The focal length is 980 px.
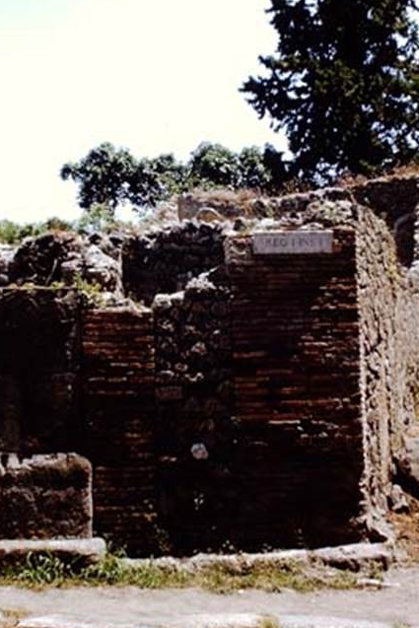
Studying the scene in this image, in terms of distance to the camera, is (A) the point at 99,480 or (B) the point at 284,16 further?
(B) the point at 284,16

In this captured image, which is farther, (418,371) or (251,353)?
(418,371)

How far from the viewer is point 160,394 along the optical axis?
7.74m

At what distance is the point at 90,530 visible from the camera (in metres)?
7.43

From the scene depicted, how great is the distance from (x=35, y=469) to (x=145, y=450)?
0.84 metres

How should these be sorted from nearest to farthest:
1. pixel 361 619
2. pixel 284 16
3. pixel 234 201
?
pixel 361 619, pixel 234 201, pixel 284 16

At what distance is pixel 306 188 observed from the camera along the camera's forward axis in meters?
23.3

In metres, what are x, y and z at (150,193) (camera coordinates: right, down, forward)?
(-2.42, -4.93, 40.04)

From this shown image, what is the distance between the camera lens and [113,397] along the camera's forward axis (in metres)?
7.62

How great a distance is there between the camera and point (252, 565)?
7.19m

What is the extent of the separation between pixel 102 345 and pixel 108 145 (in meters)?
33.3

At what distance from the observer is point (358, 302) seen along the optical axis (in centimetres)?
779

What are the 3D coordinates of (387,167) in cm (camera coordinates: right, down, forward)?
(448, -369, 2446)

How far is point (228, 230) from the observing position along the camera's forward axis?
11983mm

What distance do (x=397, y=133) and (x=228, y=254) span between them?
18.3 metres

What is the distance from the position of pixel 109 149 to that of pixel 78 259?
31797 mm

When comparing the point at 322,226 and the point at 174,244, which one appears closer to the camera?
the point at 322,226

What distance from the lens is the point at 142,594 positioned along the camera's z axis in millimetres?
6708

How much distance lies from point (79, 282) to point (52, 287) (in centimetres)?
29

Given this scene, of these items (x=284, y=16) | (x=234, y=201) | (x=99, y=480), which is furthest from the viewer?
(x=284, y=16)

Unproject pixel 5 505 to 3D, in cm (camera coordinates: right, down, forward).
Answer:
(-151, 141, 736)

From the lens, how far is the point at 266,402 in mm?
7671

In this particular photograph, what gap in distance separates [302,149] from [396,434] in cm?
1640
